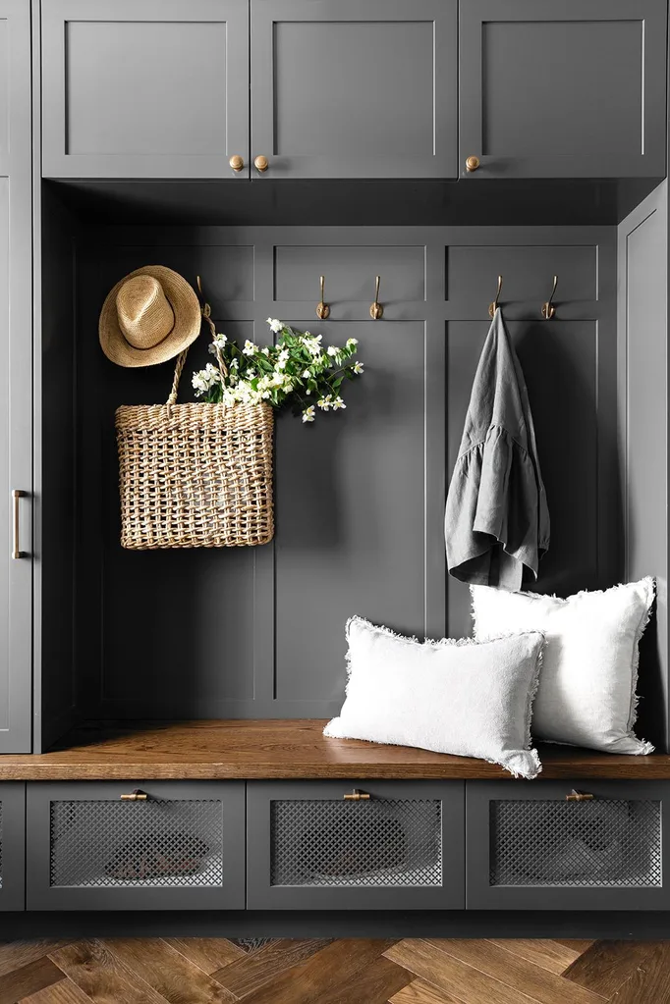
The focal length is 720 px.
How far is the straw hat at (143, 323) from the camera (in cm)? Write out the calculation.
Opposite edges: (99, 316), (201, 316)
Real size ≈ 30.3 cm
Size in pixels = 201 - 99 = 102 px
Distance from the camera = focal length × real size / size in pixels = 720 × 30.3 / 102 = 213.9 cm
